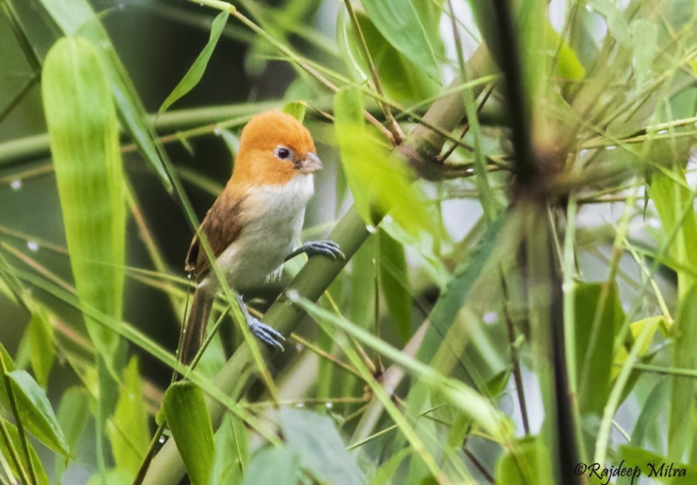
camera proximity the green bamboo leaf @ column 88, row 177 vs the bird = green bamboo leaf
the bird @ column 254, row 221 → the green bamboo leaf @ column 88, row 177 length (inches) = 4.6
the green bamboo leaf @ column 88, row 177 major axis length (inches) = 5.6
